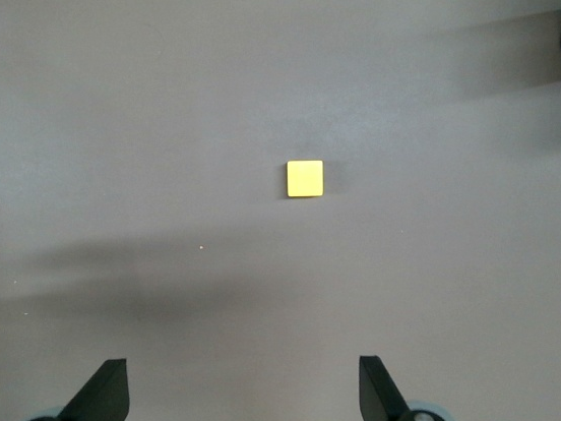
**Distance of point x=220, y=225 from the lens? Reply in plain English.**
The camera is 60.9 cm from point x=220, y=225.

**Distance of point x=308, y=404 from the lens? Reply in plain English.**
The camera is 64.2 cm from point x=308, y=404.

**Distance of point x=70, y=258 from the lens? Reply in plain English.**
The camera is 61.7 cm from point x=70, y=258.

